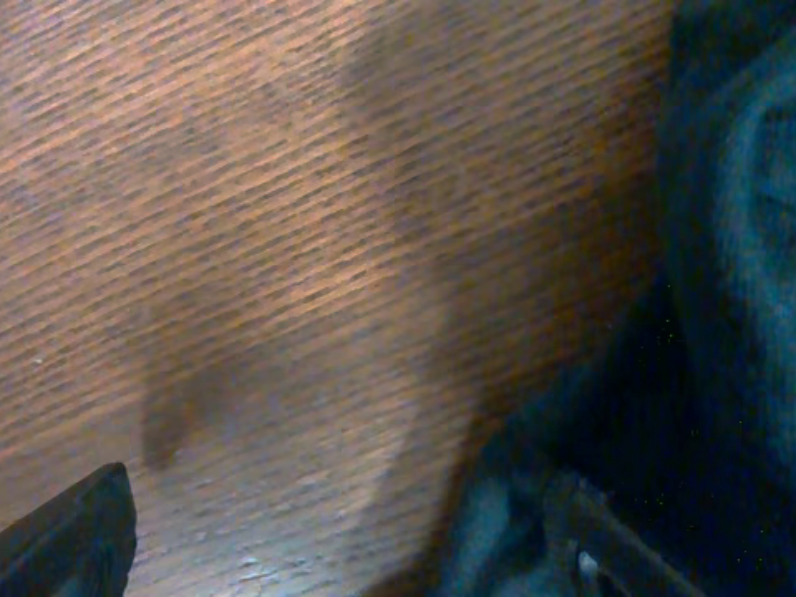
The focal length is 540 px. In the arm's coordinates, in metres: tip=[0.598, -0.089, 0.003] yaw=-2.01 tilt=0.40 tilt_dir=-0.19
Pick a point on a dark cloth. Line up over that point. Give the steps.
Dark cloth: pixel (682, 395)
Going straight down, the gripper lands at: (341, 476)
Error right in the image ≈ 0.059 m
Error up in the image ≈ 0.018 m
Image right, in the arm's axes = (cos(yaw), sin(yaw)) = (cos(-2.01), sin(-2.01)) = (-0.425, -0.905)
Image up, in the arm's axes = (-sin(yaw), cos(yaw)) = (0.905, -0.425)
Move = error right × image right + error up × image up = 0.059 × (-0.425, -0.905) + 0.018 × (0.905, -0.425) = (-0.009, -0.061) m
Goal = tip + move = (0.598, -0.089) + (-0.009, -0.061) = (0.589, -0.150) m
Length of the move = √((-0.009)² + (-0.061)²) = 0.062 m
Lined up already (within 0.02 m)? 0.062 ≥ 0.02, so no
